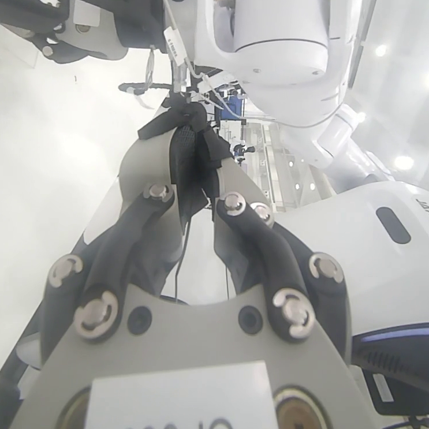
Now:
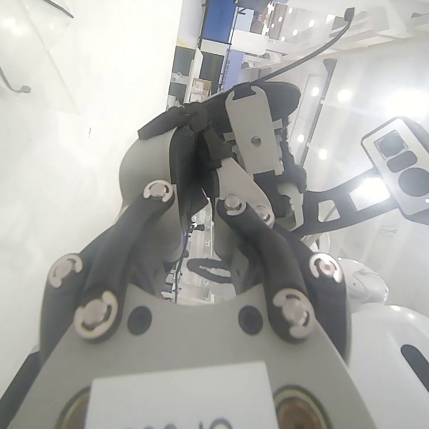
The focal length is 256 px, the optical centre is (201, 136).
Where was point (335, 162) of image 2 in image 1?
[396, 58]
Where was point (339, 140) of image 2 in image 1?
[401, 29]
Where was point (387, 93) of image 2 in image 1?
out of view
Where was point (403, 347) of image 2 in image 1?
[379, 212]
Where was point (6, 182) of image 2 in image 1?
[10, 124]
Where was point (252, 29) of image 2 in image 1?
out of view
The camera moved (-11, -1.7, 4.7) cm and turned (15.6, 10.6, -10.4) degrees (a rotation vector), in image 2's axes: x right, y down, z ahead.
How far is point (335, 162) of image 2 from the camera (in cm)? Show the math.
Match in image 1: (396, 58)
Lens distortion: small
Corrected for the turn = (396, 58) rotated by (-15.6, -10.6, 10.4) degrees = (329, 162)
Disparity in x = 329 - 335 = -6 px, too small to triangulate
Depth by eye ≈ 582.3 cm
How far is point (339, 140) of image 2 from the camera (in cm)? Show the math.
Match in image 1: (401, 29)
Lens distortion: small
Corrected for the turn = (401, 29) rotated by (-15.6, -10.6, 10.4) degrees = (333, 138)
Disparity in x = 333 - 339 = -6 px, too small to triangulate
Depth by eye ≈ 581.7 cm
